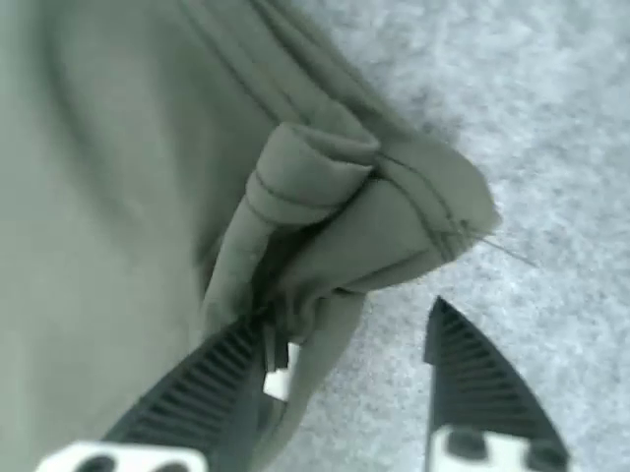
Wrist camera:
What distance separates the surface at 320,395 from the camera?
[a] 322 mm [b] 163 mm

[b] 163 mm

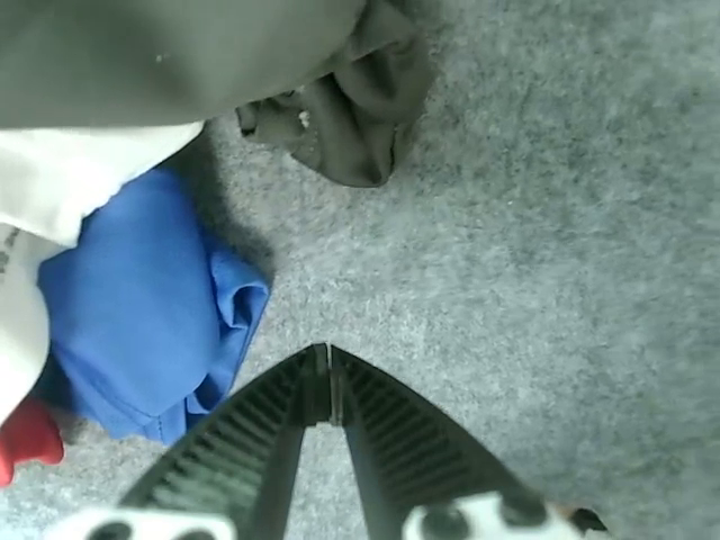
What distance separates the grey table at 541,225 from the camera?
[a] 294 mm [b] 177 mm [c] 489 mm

[b] 177 mm

